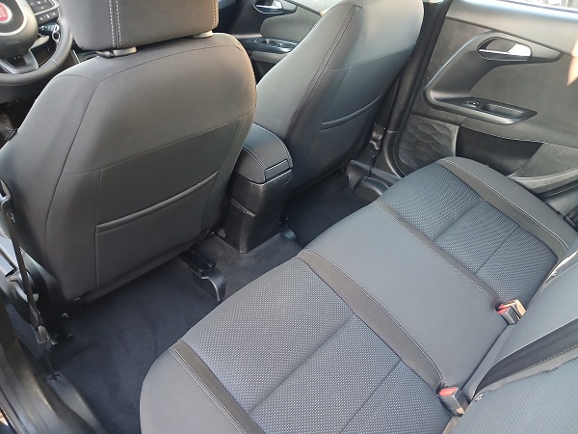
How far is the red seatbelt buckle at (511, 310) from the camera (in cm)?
114.0
